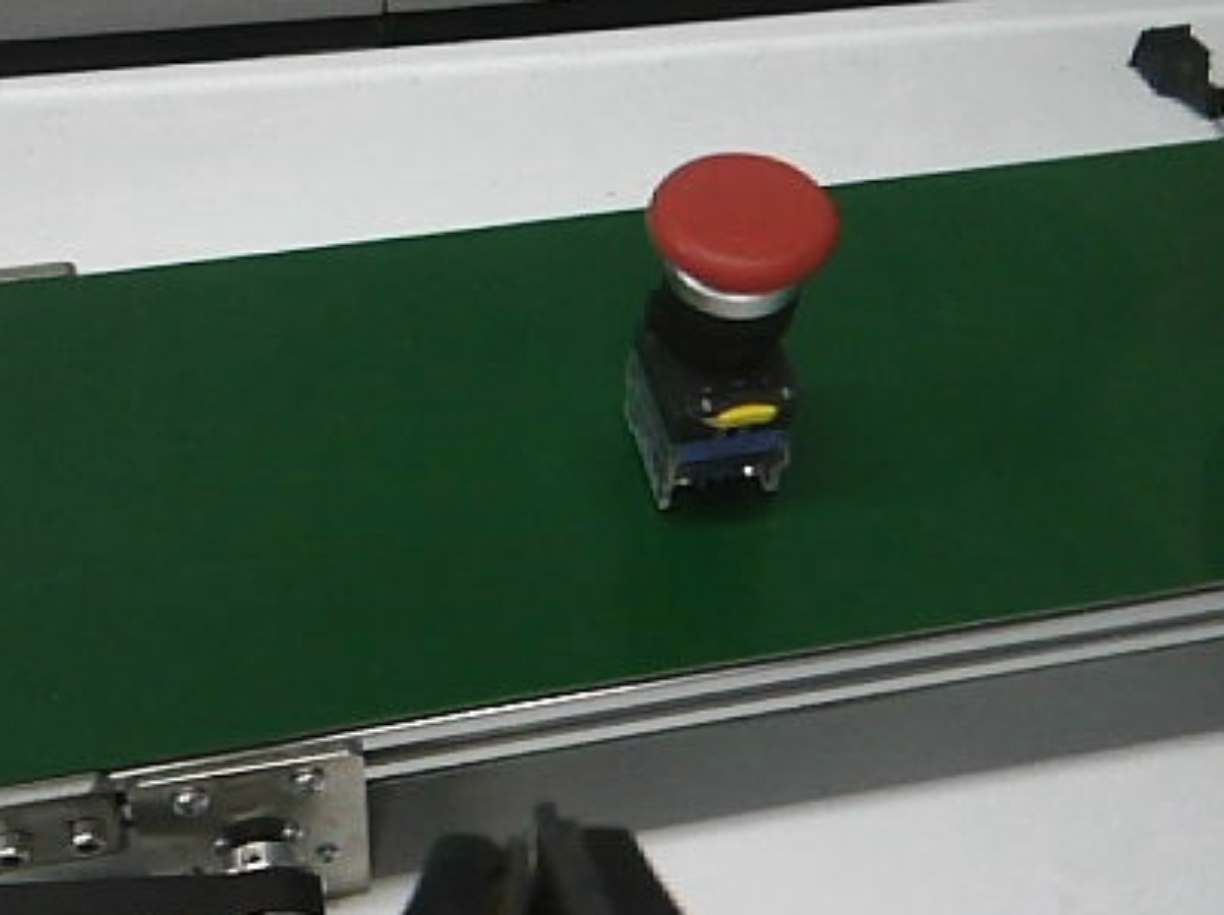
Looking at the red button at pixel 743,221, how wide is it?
1.5 inches

